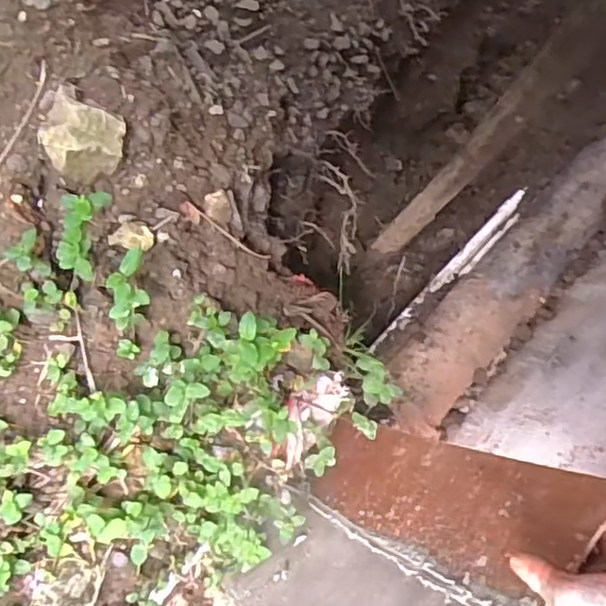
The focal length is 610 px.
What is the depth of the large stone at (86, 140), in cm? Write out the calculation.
Opposite edges: (44, 115), (120, 162)
Actual span ~ 13.2 cm
Span in the image = sqrt((120 - 44)**2 + (162 - 115)**2) = 89 px
Distance from the camera = focal length * actual span / span in the image = 610 * 13.2 / 89 = 90.5 cm
